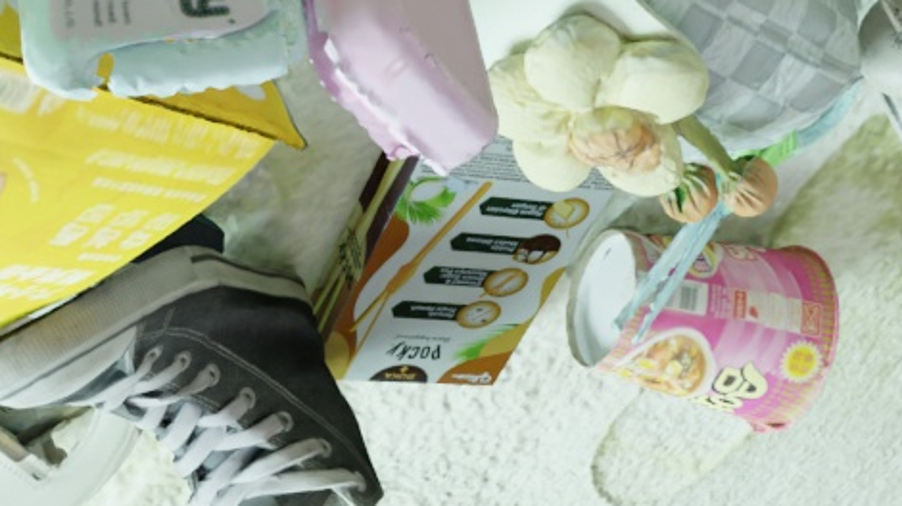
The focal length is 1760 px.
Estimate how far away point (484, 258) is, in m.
0.803
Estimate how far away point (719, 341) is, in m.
0.826
